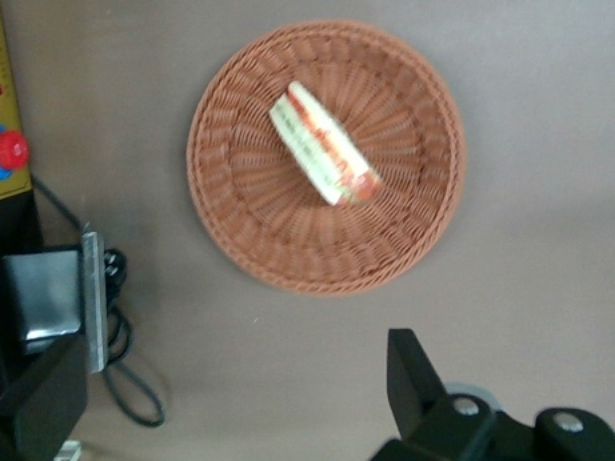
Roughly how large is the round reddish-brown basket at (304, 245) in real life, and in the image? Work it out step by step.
True size: about 29.5 cm
Edges: (187, 157), (464, 157)
Apparent size = 464 - 187 = 277 px
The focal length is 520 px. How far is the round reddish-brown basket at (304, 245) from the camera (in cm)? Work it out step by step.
Distance = focal length * true size / apparent size = 520 * 29.5 / 277 = 55.4 cm
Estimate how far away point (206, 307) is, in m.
0.628
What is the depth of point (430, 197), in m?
0.573
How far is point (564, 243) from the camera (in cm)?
61.7
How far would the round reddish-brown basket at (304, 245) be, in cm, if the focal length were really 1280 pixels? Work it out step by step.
Distance = focal length * true size / apparent size = 1280 * 29.5 / 277 = 136.3 cm
